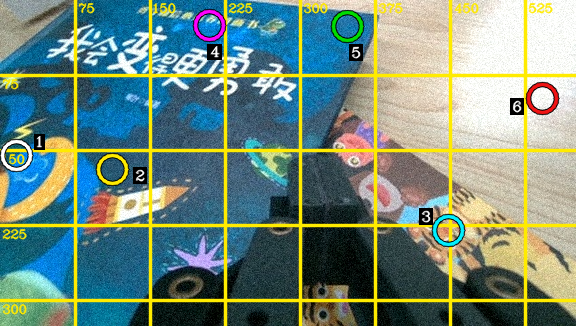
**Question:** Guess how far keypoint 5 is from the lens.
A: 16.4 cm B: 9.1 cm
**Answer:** A

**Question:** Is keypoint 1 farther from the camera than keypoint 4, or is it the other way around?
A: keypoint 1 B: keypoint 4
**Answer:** B

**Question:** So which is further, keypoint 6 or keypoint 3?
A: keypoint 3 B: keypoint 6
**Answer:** B

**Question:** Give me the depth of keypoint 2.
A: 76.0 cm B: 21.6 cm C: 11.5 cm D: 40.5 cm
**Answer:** C

